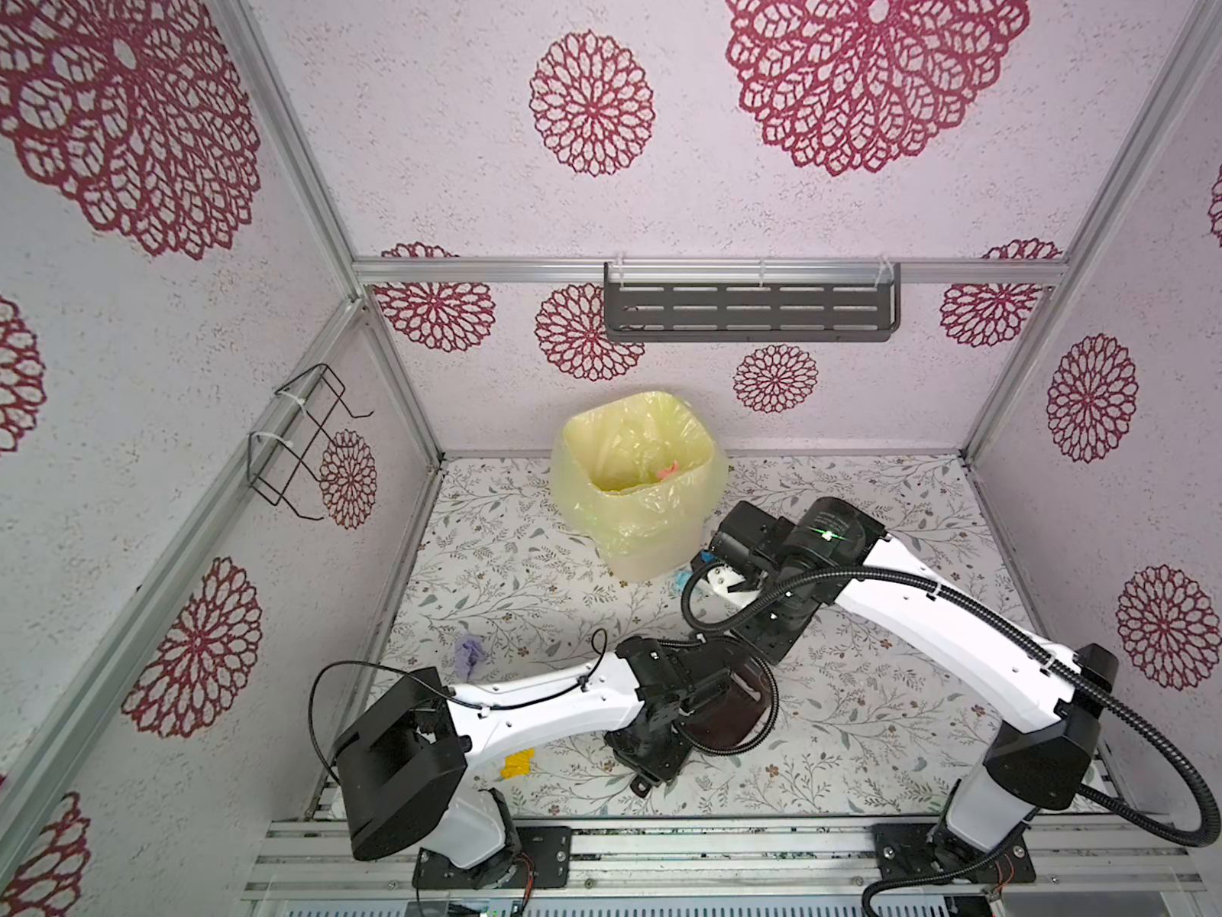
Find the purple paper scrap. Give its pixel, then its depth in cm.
(470, 652), 92.9 cm
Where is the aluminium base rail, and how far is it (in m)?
(1083, 855), 0.775 m
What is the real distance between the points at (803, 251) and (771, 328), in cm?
13.3
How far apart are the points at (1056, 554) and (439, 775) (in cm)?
105.9
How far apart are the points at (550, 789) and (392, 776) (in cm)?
43.7
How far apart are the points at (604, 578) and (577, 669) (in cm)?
50.8
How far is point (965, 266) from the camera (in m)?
0.945
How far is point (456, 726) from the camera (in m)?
0.441
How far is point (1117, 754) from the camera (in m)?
0.893
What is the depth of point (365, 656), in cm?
99.0
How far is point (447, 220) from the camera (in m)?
0.890
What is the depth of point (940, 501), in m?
1.163
